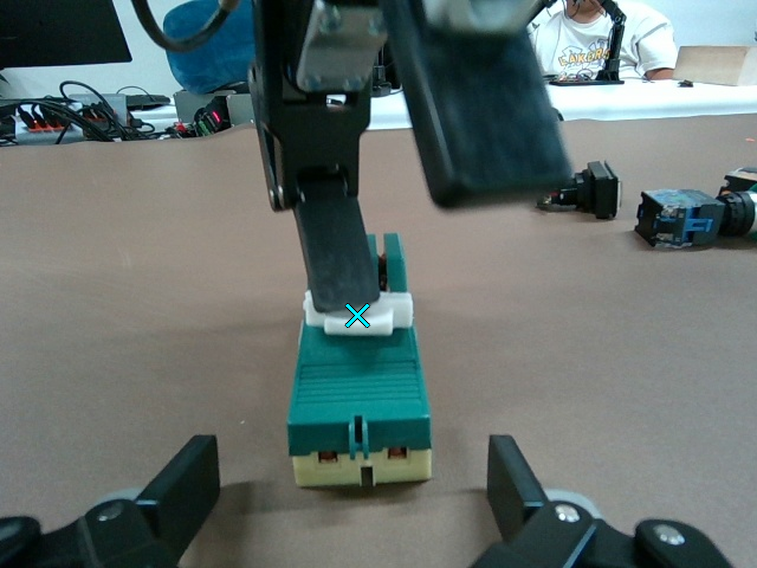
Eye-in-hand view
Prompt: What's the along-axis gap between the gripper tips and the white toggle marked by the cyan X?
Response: 0.2 in.

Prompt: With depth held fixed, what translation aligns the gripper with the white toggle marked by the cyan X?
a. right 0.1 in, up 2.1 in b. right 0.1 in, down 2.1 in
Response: a. right 0.1 in, up 2.1 in

